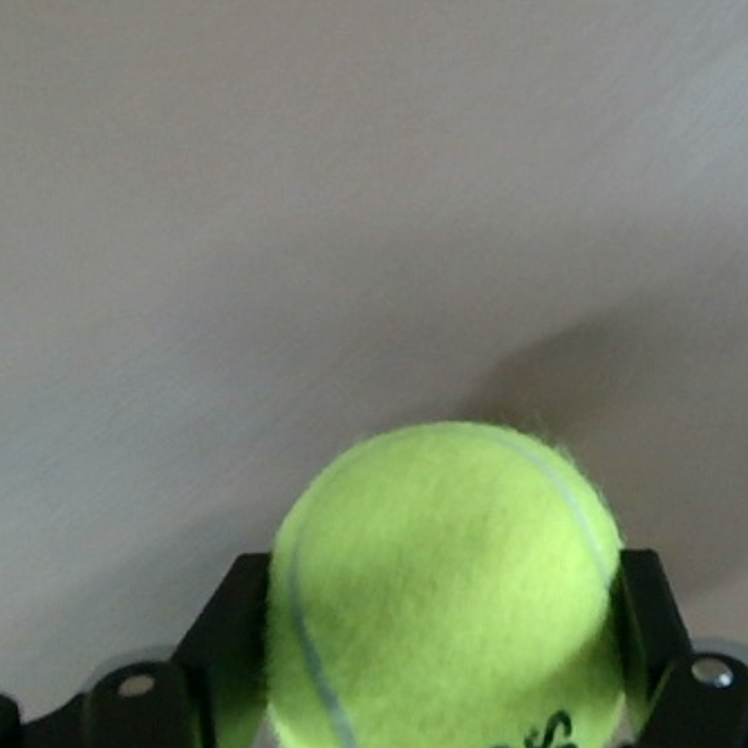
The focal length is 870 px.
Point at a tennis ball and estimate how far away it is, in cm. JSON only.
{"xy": [442, 650], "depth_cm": 12.4}
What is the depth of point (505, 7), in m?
0.196
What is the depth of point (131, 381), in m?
0.210
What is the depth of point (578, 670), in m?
0.130
